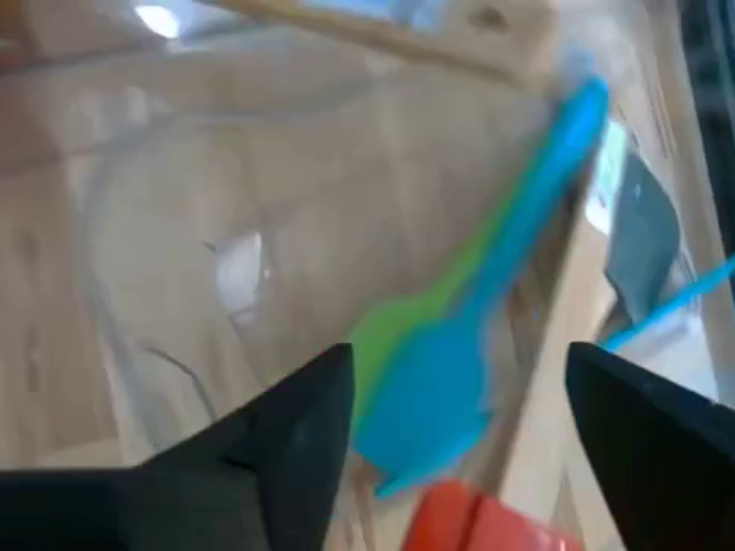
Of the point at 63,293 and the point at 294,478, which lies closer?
the point at 294,478

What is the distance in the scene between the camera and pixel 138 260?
0.218 m

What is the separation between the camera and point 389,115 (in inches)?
9.33

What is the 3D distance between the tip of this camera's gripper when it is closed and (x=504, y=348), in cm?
14.2

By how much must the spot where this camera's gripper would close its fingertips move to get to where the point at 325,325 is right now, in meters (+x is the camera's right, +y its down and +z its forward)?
(-0.041, 0.004, 0.122)

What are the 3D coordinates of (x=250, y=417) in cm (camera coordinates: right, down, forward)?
(-1.6, 2.0, 7.2)

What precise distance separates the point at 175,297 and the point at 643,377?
19.0 cm

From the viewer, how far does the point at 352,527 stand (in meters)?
0.229

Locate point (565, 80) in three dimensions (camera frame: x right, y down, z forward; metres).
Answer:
(0.105, -0.104, 0.252)

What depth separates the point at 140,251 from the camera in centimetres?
21.8

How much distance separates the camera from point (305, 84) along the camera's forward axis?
231 millimetres

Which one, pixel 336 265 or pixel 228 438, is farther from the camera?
pixel 336 265

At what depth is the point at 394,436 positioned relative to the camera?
222 mm

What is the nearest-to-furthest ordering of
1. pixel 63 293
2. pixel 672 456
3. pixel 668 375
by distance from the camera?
pixel 672 456 → pixel 63 293 → pixel 668 375

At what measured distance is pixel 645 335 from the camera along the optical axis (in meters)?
0.255

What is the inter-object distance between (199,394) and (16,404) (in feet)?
0.222

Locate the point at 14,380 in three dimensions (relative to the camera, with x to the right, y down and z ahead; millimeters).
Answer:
(-138, 41, 210)

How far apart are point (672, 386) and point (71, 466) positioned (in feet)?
0.736

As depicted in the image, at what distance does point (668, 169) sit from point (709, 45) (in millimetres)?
80

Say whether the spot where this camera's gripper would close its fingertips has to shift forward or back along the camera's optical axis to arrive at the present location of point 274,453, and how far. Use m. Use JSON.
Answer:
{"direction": "back", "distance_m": 0.044}

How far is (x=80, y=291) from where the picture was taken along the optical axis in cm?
21.4

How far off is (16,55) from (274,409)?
0.217 metres

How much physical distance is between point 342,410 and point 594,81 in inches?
9.20

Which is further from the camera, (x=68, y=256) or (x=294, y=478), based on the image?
(x=68, y=256)

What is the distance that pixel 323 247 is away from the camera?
0.756ft

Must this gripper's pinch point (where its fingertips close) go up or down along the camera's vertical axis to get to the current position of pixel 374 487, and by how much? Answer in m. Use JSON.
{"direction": "down", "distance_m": 0.080}

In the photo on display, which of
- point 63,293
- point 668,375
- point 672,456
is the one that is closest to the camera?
point 672,456
